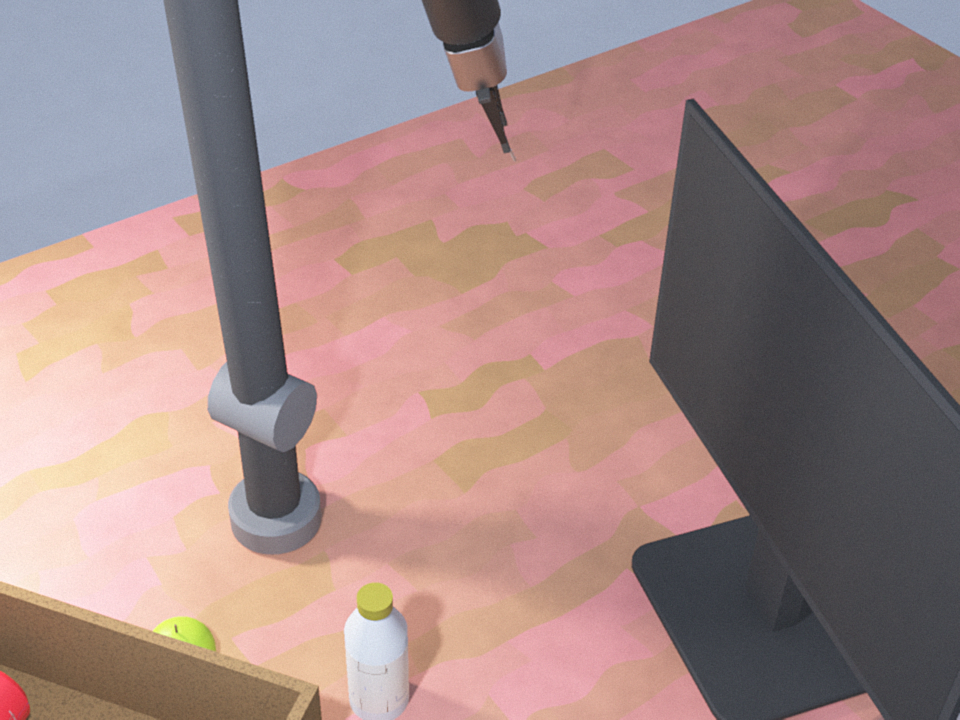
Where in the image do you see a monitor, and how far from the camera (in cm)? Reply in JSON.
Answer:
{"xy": [800, 465], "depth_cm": 116.1}

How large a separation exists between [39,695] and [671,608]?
581 mm

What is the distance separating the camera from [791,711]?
124.5cm

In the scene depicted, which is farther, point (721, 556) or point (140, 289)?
point (140, 289)

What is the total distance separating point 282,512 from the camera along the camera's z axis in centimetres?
136.0

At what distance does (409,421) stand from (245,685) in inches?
17.25

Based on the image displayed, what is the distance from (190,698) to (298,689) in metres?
0.12

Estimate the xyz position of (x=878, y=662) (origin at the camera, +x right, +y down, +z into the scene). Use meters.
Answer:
(0.315, 0.239, 1.108)

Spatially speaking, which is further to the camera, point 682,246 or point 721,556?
point 721,556

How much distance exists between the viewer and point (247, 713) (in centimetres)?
117.0

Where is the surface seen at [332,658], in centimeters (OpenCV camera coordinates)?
(-13.5, 27.4, 128.6)

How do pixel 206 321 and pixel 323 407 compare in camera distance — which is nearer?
pixel 323 407

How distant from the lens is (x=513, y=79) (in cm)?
366.1

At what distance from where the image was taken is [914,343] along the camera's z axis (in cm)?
162.8

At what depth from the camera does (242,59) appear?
3.378ft

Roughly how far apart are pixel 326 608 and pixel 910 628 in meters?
0.55

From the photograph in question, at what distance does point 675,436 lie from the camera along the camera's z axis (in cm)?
150.7

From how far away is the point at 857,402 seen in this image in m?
1.05
